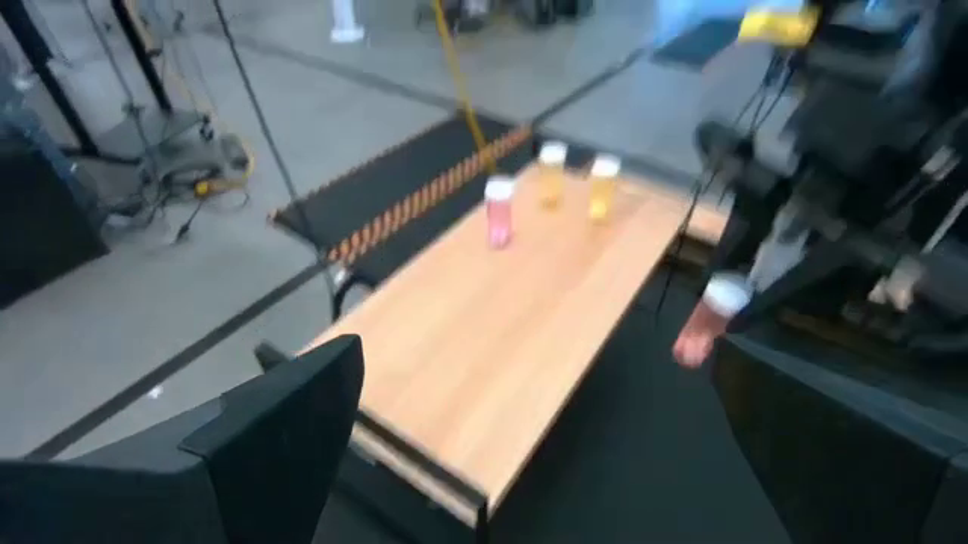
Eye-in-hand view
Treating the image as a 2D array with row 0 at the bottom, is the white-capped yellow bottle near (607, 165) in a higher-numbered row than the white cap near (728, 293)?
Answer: yes
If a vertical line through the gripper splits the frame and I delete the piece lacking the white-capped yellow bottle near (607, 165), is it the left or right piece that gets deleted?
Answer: left
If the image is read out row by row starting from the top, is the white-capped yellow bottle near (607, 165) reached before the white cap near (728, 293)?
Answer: yes
